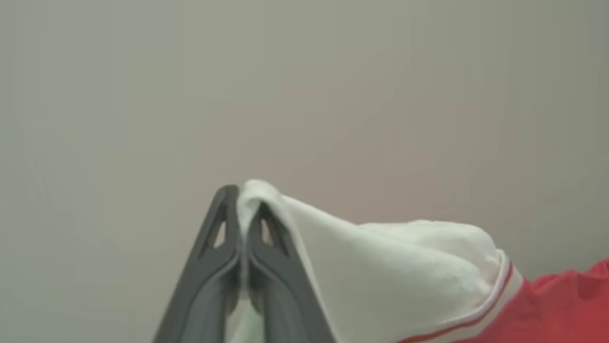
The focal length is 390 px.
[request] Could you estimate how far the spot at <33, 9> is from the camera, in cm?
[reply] about 28.8 cm
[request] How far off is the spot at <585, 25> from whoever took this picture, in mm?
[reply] about 394 mm
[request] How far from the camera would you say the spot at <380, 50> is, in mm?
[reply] about 359 mm
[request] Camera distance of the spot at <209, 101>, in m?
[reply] about 0.335 m
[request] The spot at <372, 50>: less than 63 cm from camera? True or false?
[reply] true
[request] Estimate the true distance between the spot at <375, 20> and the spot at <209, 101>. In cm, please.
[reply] about 15.9 cm
